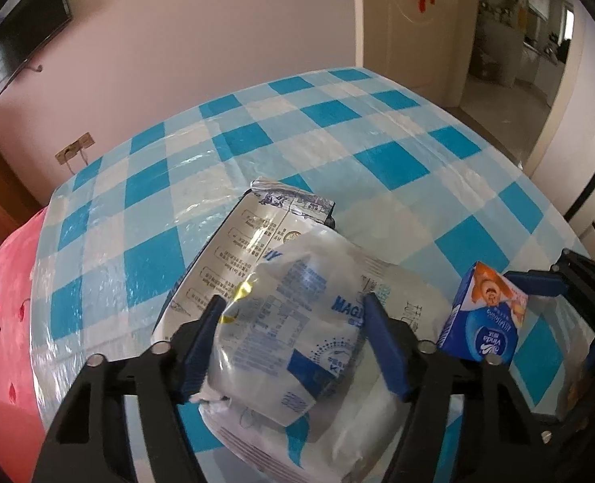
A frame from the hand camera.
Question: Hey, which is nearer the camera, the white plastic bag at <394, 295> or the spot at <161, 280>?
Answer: The white plastic bag at <394, 295>.

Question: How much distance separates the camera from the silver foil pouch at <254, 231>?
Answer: About 142 millimetres.

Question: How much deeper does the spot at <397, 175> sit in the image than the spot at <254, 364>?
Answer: About 114 millimetres.

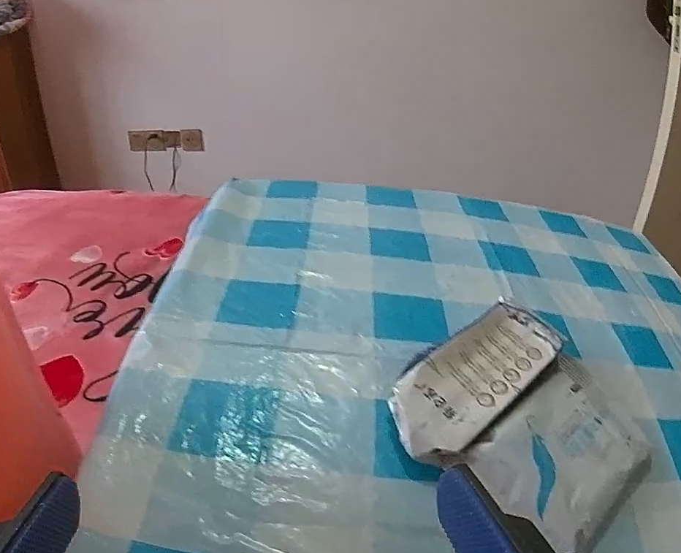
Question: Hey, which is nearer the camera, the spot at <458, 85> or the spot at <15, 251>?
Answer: The spot at <15, 251>.

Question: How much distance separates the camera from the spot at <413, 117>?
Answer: About 1436 millimetres.

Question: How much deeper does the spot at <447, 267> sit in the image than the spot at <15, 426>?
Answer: About 229 millimetres.

